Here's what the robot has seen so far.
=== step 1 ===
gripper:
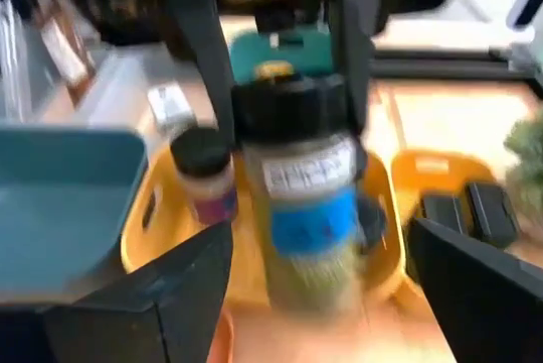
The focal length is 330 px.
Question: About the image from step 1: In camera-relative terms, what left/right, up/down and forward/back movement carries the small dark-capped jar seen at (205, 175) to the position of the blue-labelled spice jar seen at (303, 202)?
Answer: right 0.068 m; down 0.013 m; back 0.121 m

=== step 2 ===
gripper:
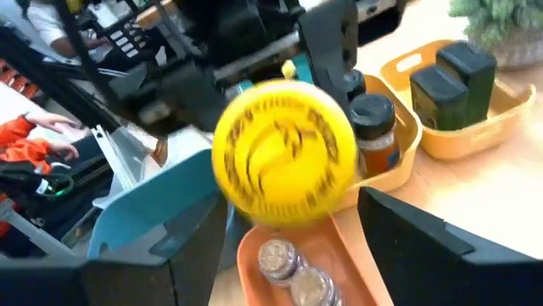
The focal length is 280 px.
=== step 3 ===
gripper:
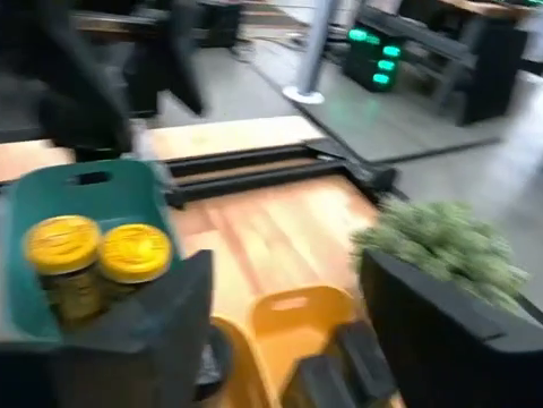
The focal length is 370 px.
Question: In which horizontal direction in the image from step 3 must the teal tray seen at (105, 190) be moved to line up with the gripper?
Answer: right

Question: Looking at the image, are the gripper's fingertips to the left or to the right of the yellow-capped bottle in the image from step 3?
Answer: right

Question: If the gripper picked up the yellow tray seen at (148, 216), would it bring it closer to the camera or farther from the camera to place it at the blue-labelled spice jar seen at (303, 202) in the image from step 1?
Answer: closer

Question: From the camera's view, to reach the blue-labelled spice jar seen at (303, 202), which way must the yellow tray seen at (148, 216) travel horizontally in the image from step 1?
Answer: right

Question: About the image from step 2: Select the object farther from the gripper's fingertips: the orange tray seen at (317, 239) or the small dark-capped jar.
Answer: the orange tray

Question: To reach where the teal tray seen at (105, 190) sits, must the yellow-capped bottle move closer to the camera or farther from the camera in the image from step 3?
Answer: farther

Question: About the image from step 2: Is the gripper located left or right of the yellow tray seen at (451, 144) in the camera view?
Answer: left

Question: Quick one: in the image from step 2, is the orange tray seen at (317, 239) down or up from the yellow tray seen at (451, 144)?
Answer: down

